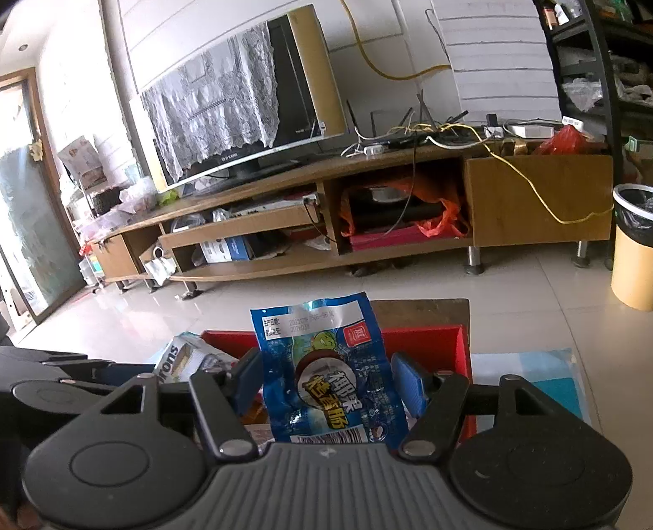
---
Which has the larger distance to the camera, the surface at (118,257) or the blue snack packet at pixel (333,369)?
the surface at (118,257)
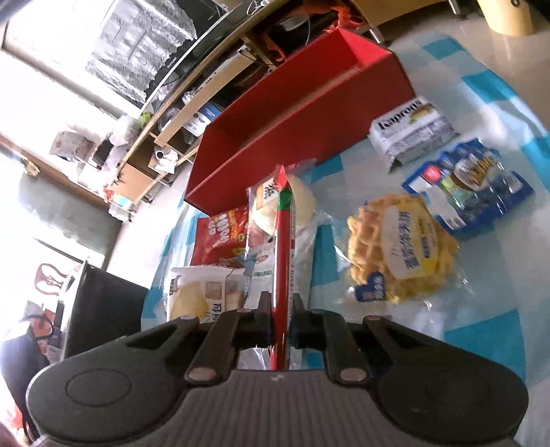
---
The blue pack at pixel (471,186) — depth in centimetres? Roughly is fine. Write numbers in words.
thirteen centimetres
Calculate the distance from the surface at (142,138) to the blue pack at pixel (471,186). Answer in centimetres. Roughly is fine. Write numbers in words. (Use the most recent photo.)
one hundred forty-one centimetres
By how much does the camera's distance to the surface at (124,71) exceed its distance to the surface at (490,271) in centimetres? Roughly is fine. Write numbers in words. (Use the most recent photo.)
eighty-one centimetres
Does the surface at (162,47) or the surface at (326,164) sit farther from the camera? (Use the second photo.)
the surface at (162,47)
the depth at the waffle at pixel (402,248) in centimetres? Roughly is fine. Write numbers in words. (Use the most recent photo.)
fifteen centimetres
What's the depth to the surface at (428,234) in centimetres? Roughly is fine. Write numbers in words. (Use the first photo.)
eighty centimetres
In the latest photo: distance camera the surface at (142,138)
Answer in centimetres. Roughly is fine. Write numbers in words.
one hundred fifteen centimetres
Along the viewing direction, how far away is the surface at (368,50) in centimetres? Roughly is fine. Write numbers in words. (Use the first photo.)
ninety-three centimetres
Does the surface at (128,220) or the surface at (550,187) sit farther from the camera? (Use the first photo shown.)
the surface at (128,220)
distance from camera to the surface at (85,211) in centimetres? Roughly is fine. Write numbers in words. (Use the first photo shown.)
one hundred fifty-six centimetres
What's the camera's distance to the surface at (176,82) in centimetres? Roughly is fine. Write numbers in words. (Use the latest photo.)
one hundred eight centimetres
